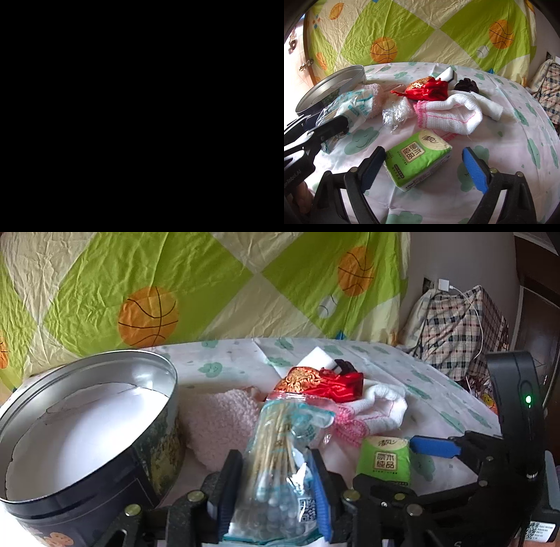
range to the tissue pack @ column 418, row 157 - 4.0 in.
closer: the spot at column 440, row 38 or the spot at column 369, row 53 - The spot at column 440, row 38.
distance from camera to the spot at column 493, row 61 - 14.1 in.
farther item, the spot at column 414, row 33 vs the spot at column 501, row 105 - The spot at column 414, row 33.
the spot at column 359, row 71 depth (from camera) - 11.5 in.
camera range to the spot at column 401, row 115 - 6.5 in.
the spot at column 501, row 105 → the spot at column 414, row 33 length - 16.4 in.
